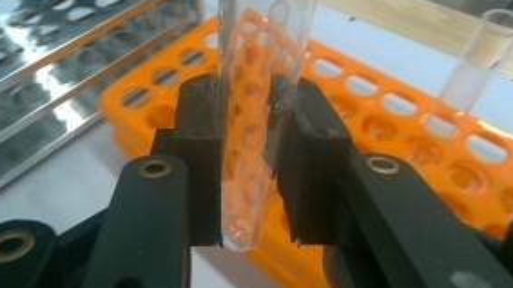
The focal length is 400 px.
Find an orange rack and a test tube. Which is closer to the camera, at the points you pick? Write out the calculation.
Orange rack: pixel (488, 171), depth: about 17.9 cm
Test tube: pixel (501, 28), depth: about 14.7 cm
Compare the depths: 14.7 < 17.9
Closer: test tube
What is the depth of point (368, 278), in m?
0.067
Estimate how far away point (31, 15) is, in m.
0.236
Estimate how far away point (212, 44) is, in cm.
25.5
